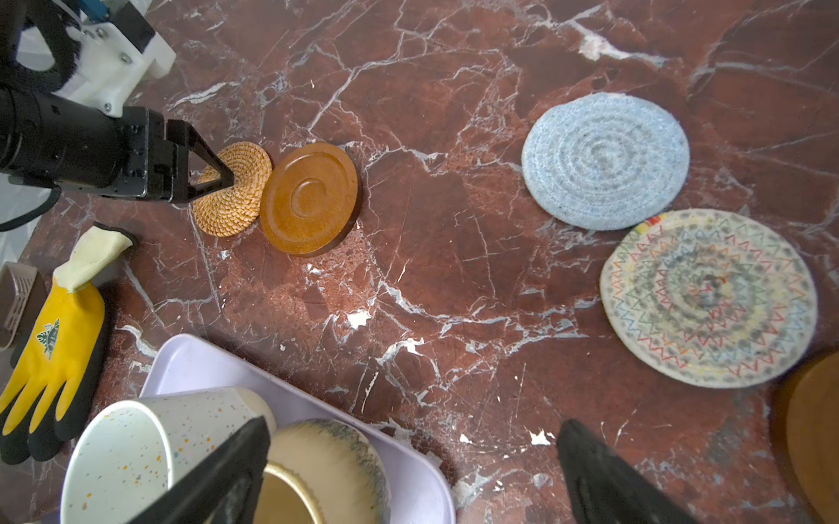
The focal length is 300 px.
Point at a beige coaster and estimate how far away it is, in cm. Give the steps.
Position in the image: (225, 212)
Edge pixels: (212, 234), (258, 145)
Span in pixels = sqrt((258 - 212)^2 + (234 - 145)^2) = 100 px
Real span: about 10.5 cm
Distance = focal length * real span / span in pixels = 300 * 10.5 / 100 = 31.5 cm
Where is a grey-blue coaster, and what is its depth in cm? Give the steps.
Position in the image: (607, 153)
Edge pixels: (605, 93), (605, 229)
Span in pixels = 229 - 93 = 136 px
Real span: about 10.6 cm
Distance = focal length * real span / span in pixels = 300 * 10.6 / 136 = 23.4 cm
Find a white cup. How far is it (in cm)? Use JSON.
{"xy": [144, 442], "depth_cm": 21.4}
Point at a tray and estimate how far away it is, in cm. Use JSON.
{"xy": [193, 364], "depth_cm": 29.0}
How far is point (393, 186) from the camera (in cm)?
27.5
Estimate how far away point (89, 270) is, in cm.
32.3
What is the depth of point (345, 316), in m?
0.258
